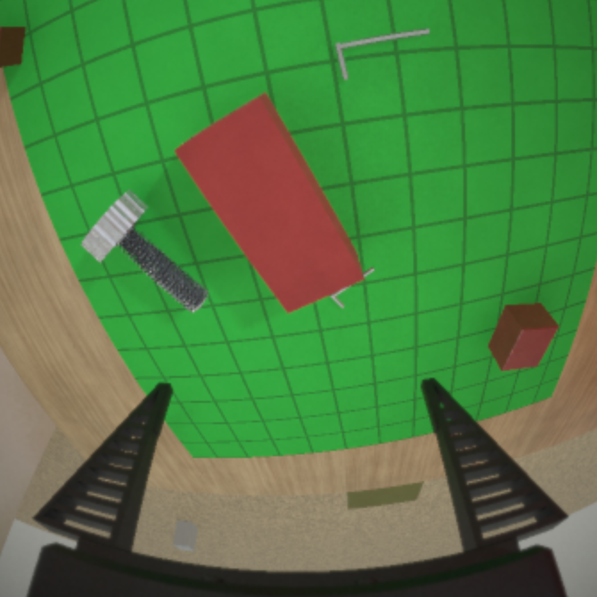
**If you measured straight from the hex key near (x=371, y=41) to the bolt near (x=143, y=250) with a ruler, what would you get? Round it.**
~7 inches.

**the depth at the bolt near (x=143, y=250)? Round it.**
~9 inches.

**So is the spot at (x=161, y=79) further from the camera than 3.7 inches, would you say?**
Yes.

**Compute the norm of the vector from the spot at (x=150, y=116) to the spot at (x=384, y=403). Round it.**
~13 inches.

